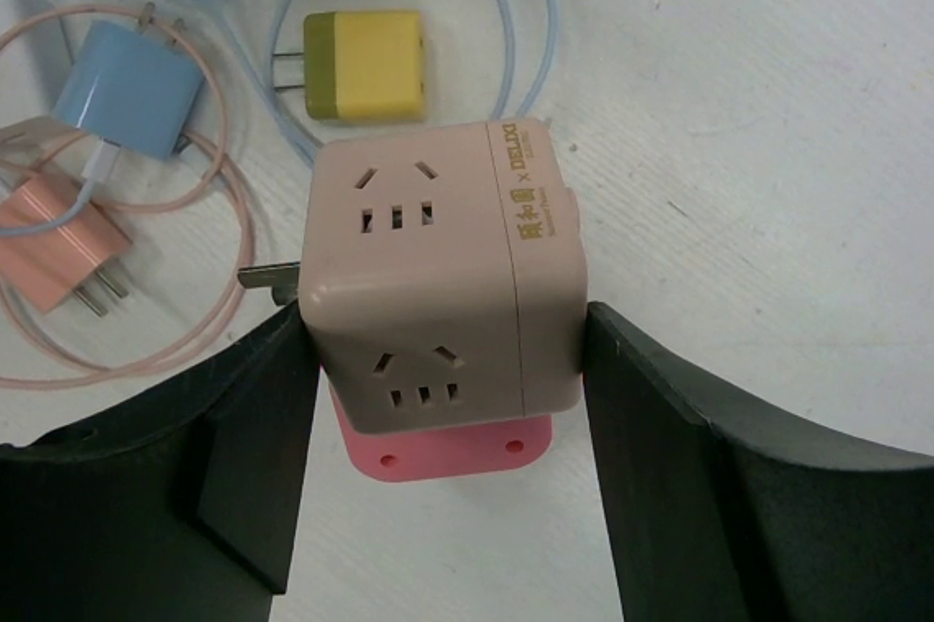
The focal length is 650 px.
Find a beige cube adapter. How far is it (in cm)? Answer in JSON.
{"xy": [437, 279], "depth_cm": 12.2}
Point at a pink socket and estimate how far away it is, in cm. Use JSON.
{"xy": [437, 447], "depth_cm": 17.5}
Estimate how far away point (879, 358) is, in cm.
25.3
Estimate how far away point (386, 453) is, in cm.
17.8
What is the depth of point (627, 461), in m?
0.109
